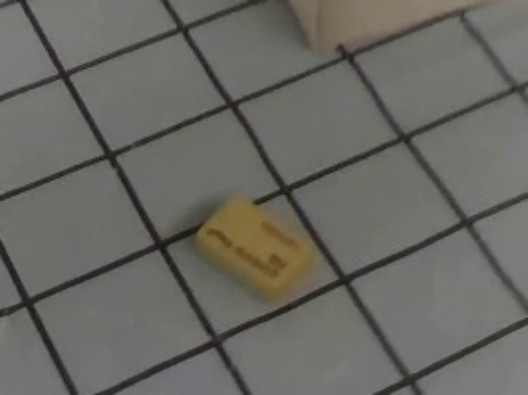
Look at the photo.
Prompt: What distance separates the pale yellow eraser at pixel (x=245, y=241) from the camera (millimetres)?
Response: 418 mm

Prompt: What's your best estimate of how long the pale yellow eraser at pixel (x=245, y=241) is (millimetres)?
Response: 38 mm

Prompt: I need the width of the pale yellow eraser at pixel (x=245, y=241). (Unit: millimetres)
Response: 26 mm

